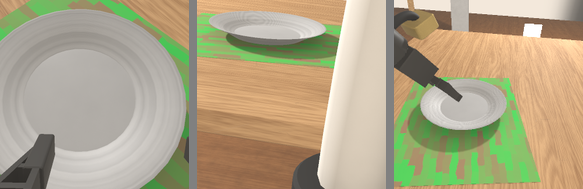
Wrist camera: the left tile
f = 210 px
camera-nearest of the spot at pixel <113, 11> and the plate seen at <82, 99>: the plate seen at <82, 99>
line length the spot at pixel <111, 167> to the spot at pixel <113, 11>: 8 inches
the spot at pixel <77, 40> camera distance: 10 inches
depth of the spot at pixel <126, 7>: 12 inches
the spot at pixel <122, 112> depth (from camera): 9 inches
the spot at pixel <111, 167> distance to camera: 8 inches
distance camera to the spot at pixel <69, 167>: 8 inches
